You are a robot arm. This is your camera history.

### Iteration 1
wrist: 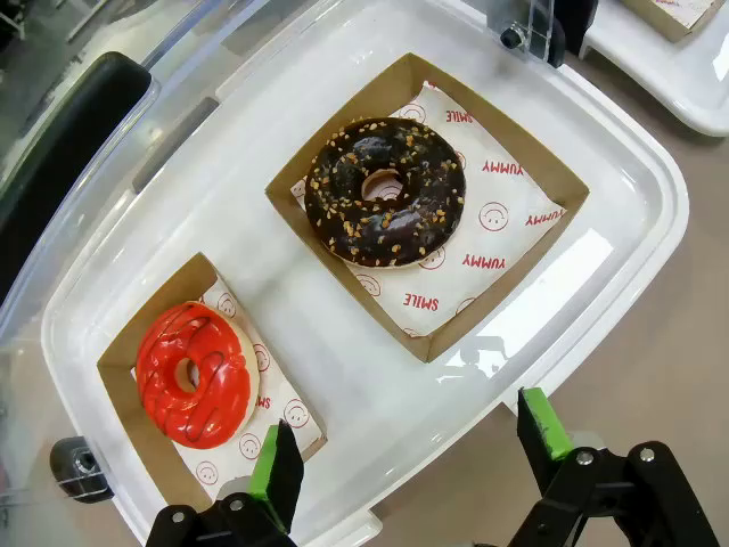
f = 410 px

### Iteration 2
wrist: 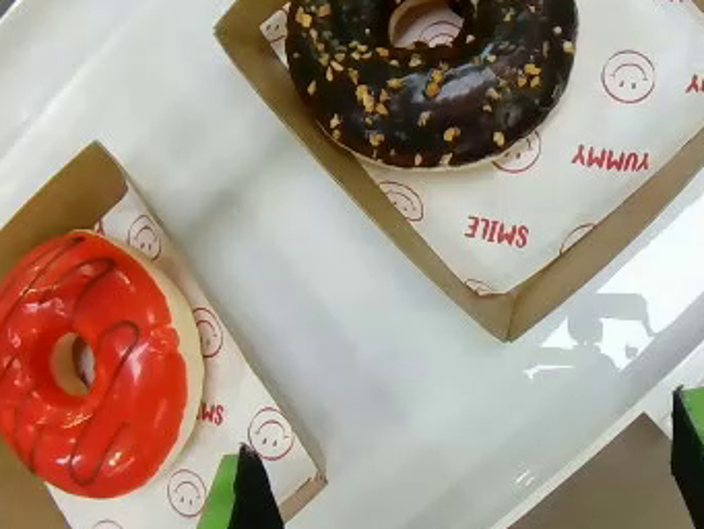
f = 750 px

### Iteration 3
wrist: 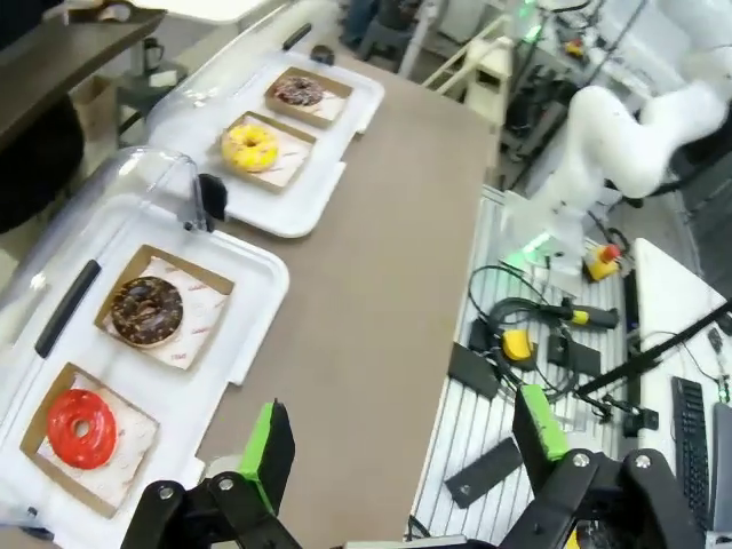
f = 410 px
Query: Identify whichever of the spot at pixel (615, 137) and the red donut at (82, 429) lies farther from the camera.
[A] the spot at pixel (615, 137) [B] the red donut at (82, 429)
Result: A
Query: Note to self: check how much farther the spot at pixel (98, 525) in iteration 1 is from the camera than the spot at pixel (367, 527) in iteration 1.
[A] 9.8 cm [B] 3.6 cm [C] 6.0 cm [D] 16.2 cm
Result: C
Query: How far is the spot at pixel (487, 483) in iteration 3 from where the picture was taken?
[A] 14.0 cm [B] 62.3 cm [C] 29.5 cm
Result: B
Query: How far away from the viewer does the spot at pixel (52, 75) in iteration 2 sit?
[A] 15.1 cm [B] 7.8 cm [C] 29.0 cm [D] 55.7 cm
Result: C
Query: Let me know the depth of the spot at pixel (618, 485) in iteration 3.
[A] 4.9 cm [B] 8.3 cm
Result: B
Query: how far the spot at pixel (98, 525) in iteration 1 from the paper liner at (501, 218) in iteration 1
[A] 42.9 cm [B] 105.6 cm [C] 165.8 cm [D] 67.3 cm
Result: A
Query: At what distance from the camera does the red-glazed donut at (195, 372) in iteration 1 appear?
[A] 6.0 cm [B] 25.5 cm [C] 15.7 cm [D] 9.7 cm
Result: B
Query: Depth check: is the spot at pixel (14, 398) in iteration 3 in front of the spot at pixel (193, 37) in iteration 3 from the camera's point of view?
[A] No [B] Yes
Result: B
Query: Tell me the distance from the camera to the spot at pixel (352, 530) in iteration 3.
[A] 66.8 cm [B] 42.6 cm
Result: B
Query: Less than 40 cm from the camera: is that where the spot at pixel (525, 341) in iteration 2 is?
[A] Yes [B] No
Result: A
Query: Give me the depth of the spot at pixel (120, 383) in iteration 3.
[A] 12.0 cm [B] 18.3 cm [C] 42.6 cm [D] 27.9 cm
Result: C
